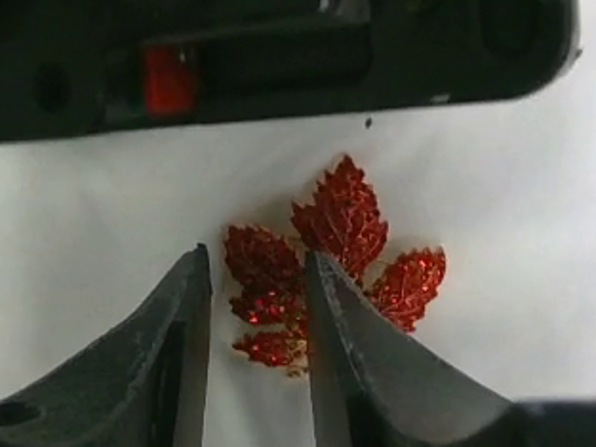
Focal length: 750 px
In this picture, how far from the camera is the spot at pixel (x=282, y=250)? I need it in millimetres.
161 millimetres.
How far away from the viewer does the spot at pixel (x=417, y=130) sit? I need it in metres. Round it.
0.17 metres.
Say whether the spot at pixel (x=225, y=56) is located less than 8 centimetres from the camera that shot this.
Yes.
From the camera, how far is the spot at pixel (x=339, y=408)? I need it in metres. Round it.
0.09 metres.
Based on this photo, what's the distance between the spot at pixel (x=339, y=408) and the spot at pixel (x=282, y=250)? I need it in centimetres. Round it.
7 centimetres.
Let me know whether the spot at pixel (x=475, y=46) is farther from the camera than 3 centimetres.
Yes.
